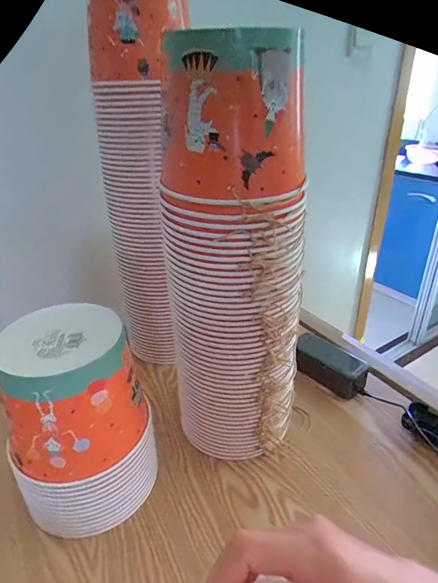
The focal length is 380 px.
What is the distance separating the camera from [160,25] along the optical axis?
50.3 centimetres

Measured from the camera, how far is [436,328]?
2.101 meters

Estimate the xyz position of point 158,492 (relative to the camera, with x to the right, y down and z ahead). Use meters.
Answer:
(-0.076, 0.256, 0.484)

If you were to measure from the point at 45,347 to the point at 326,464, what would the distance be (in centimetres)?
38.7

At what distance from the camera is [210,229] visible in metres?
0.372

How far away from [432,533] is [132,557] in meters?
0.338

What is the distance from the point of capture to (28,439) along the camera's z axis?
1.239 ft

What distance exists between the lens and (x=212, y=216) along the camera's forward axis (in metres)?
0.362

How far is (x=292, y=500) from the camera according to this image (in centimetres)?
47.0

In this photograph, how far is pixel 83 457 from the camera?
389 mm

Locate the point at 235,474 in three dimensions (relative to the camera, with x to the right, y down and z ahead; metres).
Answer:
(0.022, 0.241, 0.504)

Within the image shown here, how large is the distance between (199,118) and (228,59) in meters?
0.050

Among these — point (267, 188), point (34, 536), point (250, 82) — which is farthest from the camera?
point (34, 536)

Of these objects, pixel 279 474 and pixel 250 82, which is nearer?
pixel 250 82

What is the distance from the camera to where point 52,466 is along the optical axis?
38.2cm

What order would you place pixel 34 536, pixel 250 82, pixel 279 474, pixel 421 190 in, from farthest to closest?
1. pixel 421 190
2. pixel 279 474
3. pixel 34 536
4. pixel 250 82

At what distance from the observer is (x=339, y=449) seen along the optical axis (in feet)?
1.759

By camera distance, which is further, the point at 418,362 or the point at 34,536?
the point at 418,362

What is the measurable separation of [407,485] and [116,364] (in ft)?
1.285

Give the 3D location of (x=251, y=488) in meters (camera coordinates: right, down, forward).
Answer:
(0.042, 0.252, 0.489)

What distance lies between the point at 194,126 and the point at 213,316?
209 mm

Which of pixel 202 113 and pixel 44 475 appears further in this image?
pixel 44 475

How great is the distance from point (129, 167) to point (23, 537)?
492 mm
